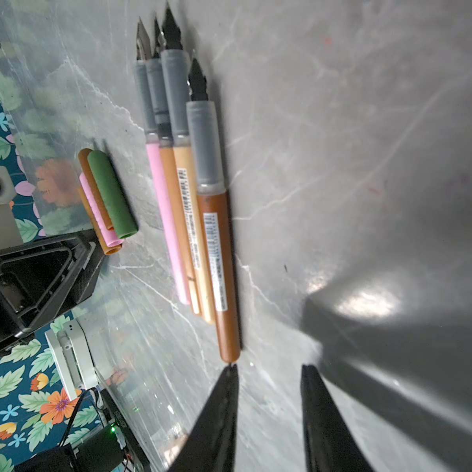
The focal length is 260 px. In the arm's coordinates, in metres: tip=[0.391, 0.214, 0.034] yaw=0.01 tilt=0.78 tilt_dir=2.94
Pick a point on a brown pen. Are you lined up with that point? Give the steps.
Brown pen: at (201, 109)
Where the gripper would land if lowered straight down: (293, 351)
Error right in the image: about -0.034 m
Error up in the image: about 0.086 m
Image right, in the arm's axes = (cos(yaw), sin(yaw)) = (cos(0.01), sin(0.01)) = (1.000, 0.010)
Image up, in the arm's axes = (-sin(yaw), cos(yaw)) = (-0.010, 1.000)
Move = error right * image right + error up * image up = -0.034 * (1.000, 0.010) + 0.086 * (-0.010, 1.000) = (-0.035, 0.086) m
New position = tip + move = (0.391, 0.214) + (-0.035, 0.086) = (0.356, 0.300) m
Length of the move = sqrt((-0.035)^2 + 0.086^2) = 0.093 m
Lined up (within 0.02 m)? 0.093 >= 0.02, so no
